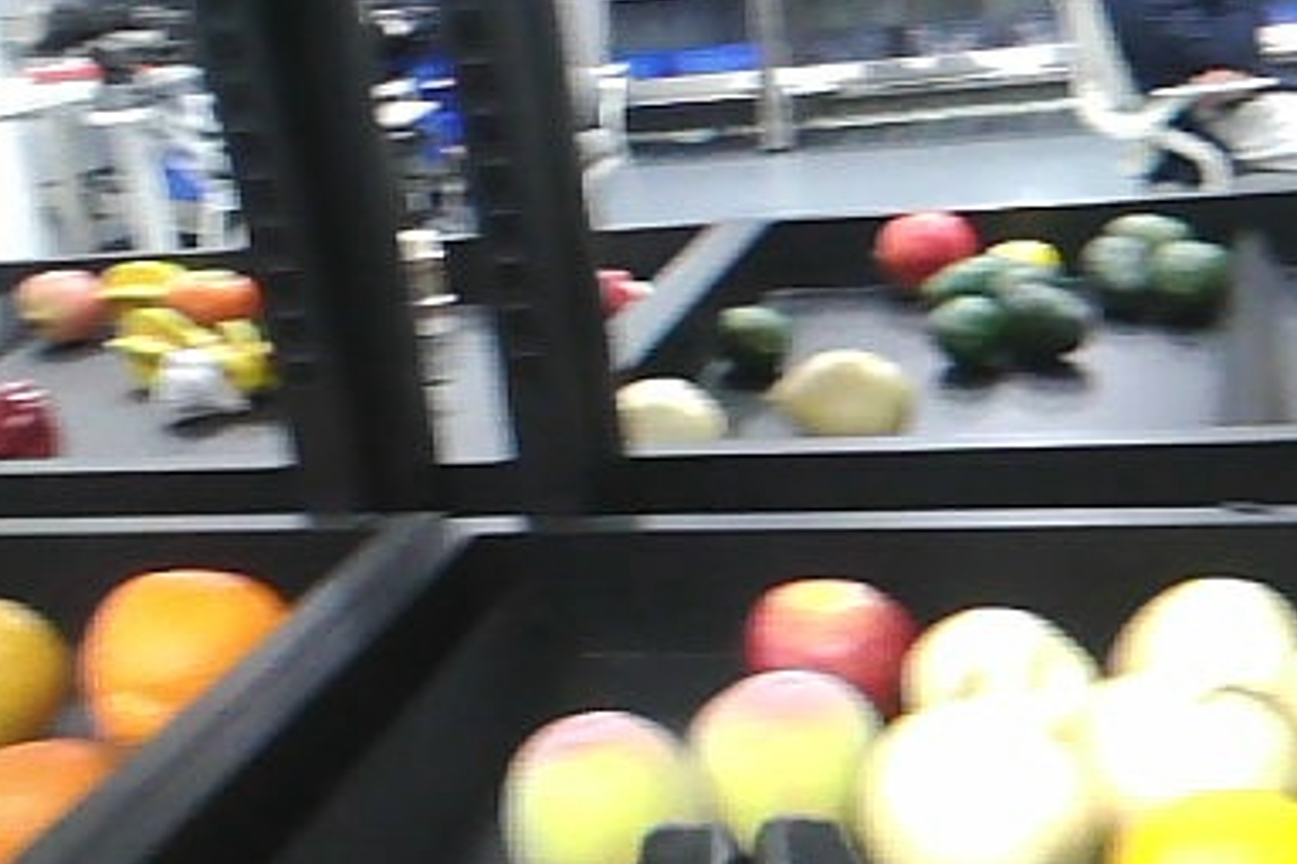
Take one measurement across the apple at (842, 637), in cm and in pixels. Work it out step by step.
Actual span ≈ 7.0 cm
Endpoints: (754, 607), (901, 658)
Apparent span = √((901 − 754)² + (658 − 607)²) = 156 px
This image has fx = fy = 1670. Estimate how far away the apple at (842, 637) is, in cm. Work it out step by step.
Depth = focal length × actual span / apparent span = 1670 × 7.0 / 156 = 74.9 cm
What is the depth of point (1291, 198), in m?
1.510
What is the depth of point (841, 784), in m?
0.660
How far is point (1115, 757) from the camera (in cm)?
62.2
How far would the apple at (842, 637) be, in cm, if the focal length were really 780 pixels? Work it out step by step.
Depth = focal length × actual span / apparent span = 780 × 7.0 / 156 = 35.0 cm
